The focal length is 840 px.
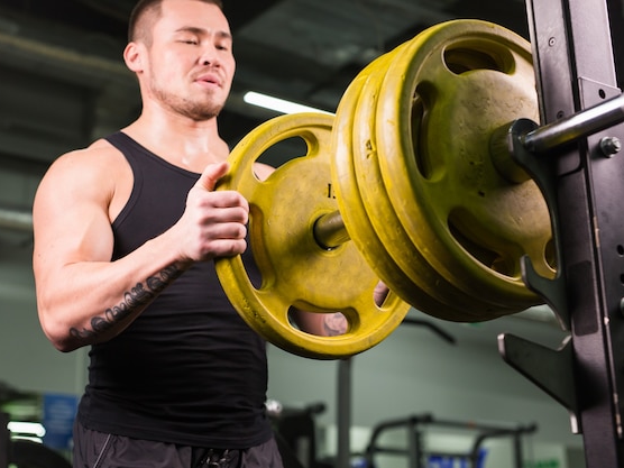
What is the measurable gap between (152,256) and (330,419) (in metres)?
6.55

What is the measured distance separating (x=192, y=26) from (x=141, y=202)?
1.56ft

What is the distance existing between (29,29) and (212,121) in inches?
141

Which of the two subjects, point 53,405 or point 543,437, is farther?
point 543,437

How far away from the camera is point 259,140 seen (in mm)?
1558

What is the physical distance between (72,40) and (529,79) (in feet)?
14.3

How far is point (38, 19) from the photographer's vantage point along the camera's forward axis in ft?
17.0

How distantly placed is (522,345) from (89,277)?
2.67 ft

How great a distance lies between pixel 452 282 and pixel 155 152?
0.91 m

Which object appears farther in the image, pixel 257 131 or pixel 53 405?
pixel 53 405

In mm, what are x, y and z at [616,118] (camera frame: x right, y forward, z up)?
(369, 1021, 140)

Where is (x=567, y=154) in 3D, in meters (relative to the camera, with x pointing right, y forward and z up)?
(0.34, 1.13, 0.11)

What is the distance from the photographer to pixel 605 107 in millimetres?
1030

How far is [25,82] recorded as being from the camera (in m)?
6.20

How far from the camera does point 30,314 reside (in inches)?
266

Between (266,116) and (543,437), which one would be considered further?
(543,437)

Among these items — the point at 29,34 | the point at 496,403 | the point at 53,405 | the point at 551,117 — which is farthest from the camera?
the point at 496,403

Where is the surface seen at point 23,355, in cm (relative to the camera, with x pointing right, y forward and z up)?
(-226, 656, -95)

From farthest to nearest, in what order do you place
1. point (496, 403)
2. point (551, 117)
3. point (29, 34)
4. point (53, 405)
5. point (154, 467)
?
point (496, 403)
point (53, 405)
point (29, 34)
point (154, 467)
point (551, 117)

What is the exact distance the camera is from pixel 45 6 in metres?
5.17

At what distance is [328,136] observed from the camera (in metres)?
1.78

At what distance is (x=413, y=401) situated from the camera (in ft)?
27.2

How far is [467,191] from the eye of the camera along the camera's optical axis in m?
1.19
